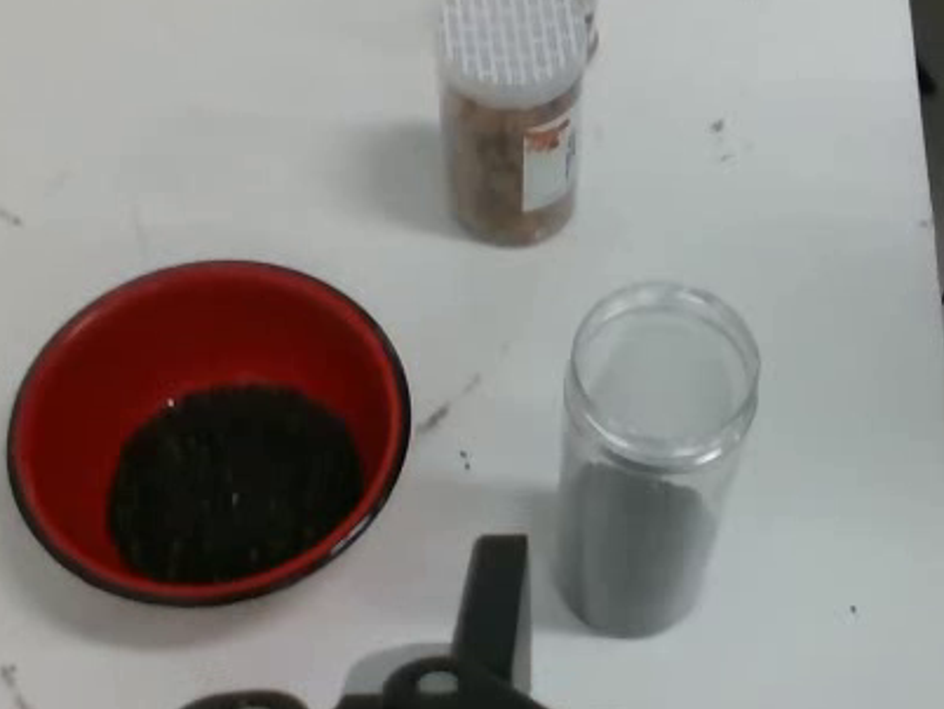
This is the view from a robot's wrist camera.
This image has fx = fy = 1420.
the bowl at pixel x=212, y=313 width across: 15.7 centimetres
